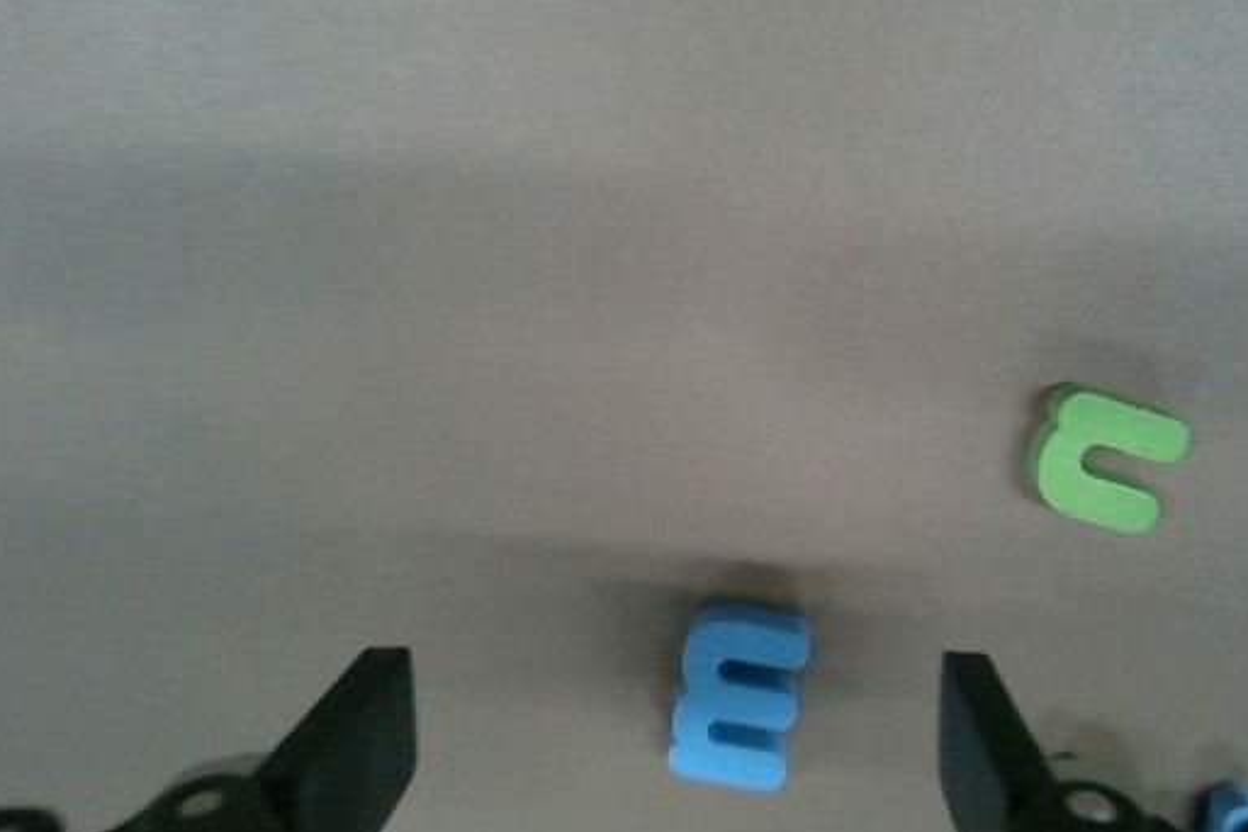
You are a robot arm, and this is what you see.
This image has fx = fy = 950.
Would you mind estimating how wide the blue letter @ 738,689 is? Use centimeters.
2.3
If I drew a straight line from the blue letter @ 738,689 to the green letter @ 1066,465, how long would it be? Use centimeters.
7.6
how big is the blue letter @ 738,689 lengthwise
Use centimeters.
3.9
